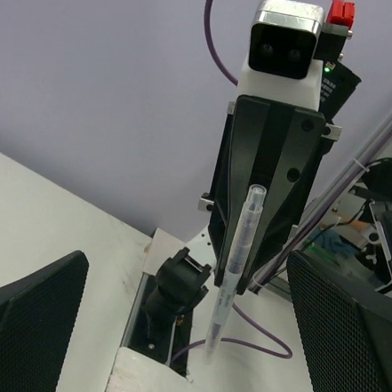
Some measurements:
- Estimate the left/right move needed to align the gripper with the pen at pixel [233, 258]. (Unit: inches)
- 1.0 in to the right.
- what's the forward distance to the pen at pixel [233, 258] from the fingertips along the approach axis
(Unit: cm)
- Approx. 2.3 cm.
